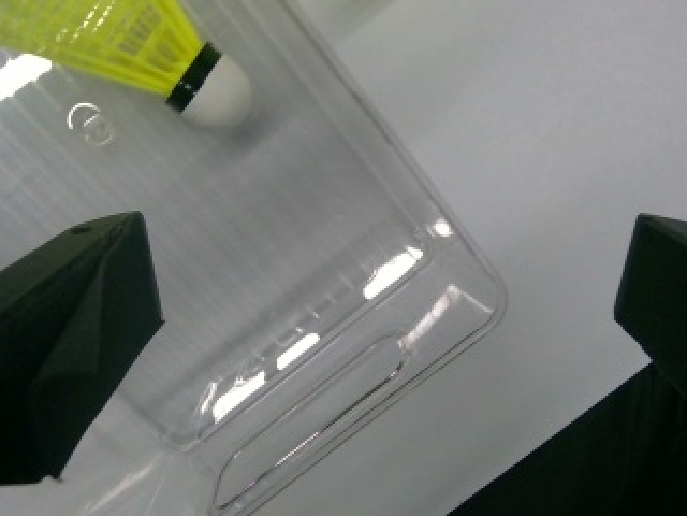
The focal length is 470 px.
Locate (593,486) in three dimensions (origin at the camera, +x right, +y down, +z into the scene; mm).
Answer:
(167, 153, 301)

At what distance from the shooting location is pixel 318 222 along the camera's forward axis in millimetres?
199

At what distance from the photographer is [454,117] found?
19.5 cm

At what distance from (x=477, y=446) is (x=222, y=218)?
0.168 metres

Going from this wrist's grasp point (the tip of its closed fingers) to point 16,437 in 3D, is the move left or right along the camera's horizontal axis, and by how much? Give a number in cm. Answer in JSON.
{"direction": "left", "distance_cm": 5.1}

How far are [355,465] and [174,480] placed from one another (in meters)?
0.085

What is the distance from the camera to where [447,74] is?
0.624ft

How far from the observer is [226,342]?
208mm

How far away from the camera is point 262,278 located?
20.3 cm

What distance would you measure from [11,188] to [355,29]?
0.481 ft

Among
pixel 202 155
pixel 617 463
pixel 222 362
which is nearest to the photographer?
pixel 202 155

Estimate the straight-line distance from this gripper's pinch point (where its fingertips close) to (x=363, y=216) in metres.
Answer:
0.094

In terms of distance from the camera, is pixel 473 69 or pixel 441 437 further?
pixel 441 437

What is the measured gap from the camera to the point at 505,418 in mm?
231

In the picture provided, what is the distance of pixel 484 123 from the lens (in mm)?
196

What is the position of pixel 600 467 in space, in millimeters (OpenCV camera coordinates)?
(171, 139, 299)

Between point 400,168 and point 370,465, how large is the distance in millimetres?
145

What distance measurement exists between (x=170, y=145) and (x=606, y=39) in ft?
0.613

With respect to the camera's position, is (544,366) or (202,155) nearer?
(202,155)

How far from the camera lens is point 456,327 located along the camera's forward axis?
8.56 inches

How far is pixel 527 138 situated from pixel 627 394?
20.3cm

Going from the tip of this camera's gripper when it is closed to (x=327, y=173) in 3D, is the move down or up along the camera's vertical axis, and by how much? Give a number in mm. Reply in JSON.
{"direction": "up", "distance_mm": 31}

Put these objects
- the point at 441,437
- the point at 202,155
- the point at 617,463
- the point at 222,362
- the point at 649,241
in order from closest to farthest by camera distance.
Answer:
1. the point at 649,241
2. the point at 202,155
3. the point at 222,362
4. the point at 441,437
5. the point at 617,463

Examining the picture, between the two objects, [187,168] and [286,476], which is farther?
[286,476]

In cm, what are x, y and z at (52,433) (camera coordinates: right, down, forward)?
(-3.8, 2.3, 6.3)

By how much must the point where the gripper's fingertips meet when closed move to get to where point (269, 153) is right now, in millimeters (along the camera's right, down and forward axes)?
(-40, -38, 83)

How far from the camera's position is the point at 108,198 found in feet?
0.621
